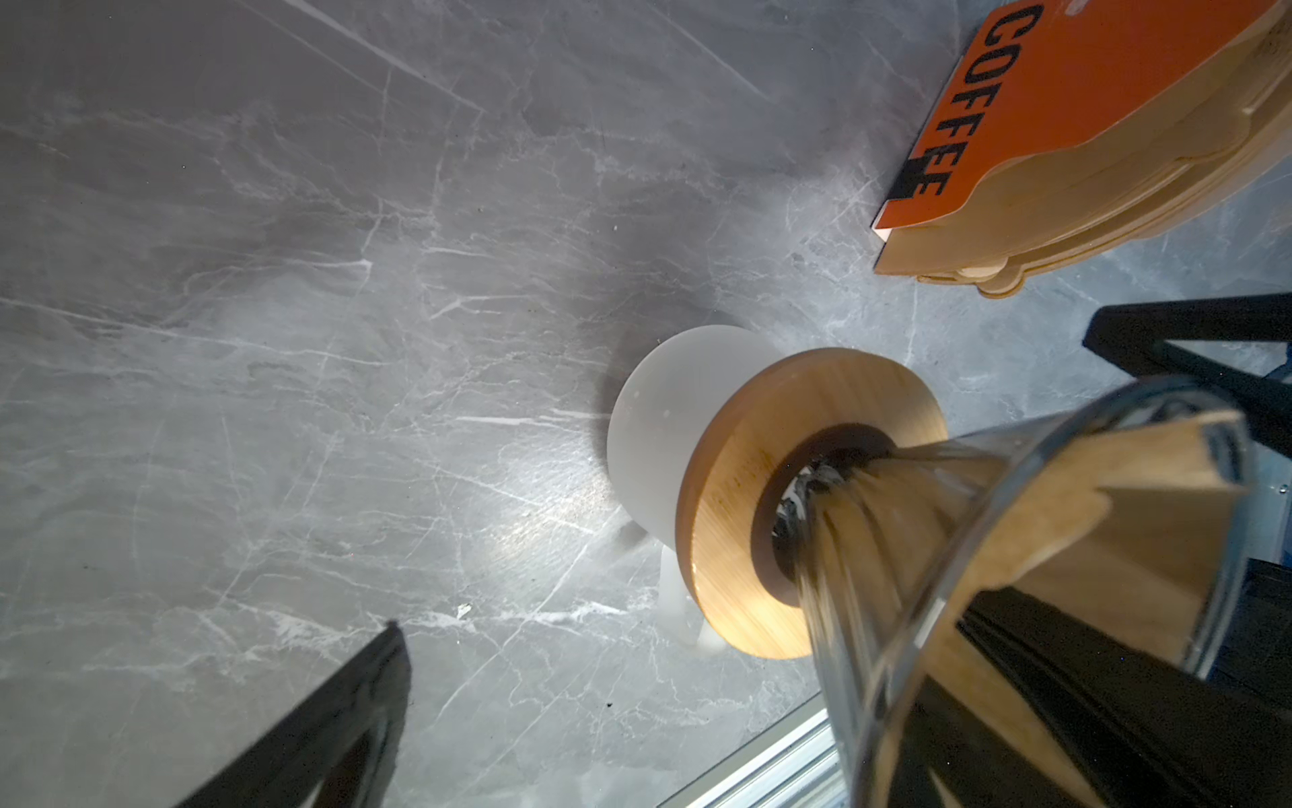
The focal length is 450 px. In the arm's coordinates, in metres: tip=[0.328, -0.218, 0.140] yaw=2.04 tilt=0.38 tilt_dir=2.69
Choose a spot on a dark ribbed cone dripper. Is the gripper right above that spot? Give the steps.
Dark ribbed cone dripper: pixel (880, 672)
Spot straight below the gripper: (542, 445)
Error right in the image ≈ 0.029 m
Error up in the image ≈ 0.019 m (as if seen from straight overhead; perspective puts the point's pixel below the landing spot)
Image right, in the arm's axes = (cos(yaw), sin(yaw)) = (cos(2.04), sin(2.04)) = (-0.452, 0.892)
Image up, in the arm's axes = (-sin(yaw), cos(yaw)) = (-0.892, -0.452)
Move = error right × image right + error up × image up = 0.029 × (-0.452, 0.892) + 0.019 × (-0.892, -0.452) = (-0.030, 0.017) m
New position = tip + move = (0.328, -0.218) + (-0.030, 0.017) = (0.298, -0.201) m
Length of the move = √((-0.030)² + 0.017²) = 0.034 m
Lined up (within 0.02 m)? 0.034 ≥ 0.02, so no
